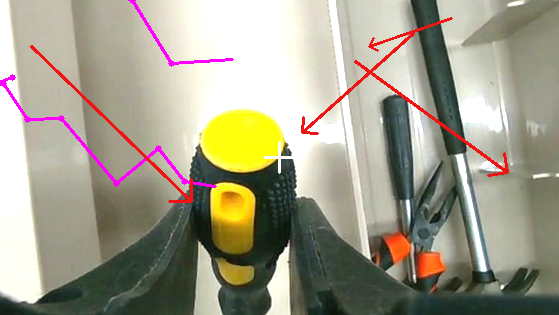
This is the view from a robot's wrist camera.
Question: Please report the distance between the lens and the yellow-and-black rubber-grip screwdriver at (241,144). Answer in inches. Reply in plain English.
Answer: Maybe 4.4 in.

